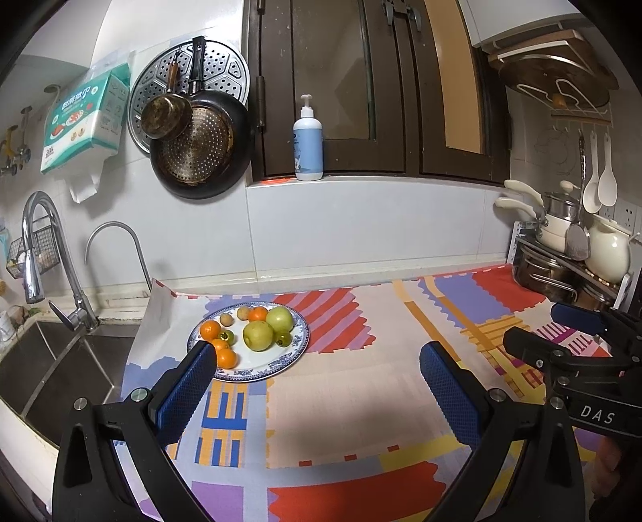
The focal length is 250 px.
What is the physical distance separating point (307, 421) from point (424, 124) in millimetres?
656

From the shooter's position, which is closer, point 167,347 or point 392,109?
point 167,347

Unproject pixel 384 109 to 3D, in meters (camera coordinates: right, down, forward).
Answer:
(0.156, -0.384, 0.472)

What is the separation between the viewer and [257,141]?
0.477 metres

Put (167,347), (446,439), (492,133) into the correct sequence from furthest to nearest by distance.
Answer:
(492,133), (167,347), (446,439)

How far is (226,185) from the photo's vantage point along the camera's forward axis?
435 millimetres

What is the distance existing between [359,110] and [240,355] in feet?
1.874

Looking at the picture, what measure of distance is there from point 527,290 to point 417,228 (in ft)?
1.199

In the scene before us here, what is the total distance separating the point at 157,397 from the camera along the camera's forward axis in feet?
0.206

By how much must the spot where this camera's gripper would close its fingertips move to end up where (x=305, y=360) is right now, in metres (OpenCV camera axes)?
(-0.019, 0.101, 0.235)

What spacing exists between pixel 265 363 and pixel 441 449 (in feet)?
0.913

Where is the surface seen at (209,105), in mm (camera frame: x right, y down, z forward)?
(-197, -304, 339)

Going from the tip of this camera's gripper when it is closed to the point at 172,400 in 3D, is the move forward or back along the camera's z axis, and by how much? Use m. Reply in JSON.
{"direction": "back", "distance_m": 0.065}

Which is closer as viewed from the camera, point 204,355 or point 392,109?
point 204,355

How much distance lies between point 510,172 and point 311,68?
0.654 m

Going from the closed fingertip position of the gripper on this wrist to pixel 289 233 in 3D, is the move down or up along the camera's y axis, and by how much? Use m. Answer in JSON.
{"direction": "up", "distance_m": 0.116}

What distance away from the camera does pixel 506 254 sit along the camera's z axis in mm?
597

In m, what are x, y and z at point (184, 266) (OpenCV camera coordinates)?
(-0.307, -0.014, 0.510)

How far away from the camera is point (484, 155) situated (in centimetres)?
53.0

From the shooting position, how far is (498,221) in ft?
1.797

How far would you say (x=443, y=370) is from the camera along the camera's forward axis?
0.085m

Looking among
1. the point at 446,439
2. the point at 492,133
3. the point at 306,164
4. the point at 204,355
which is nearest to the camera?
the point at 204,355

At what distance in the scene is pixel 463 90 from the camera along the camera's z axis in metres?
0.452

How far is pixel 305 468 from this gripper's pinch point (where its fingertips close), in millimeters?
190

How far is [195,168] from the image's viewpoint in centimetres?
38.8

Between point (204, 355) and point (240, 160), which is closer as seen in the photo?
point (204, 355)

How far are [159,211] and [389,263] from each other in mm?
541
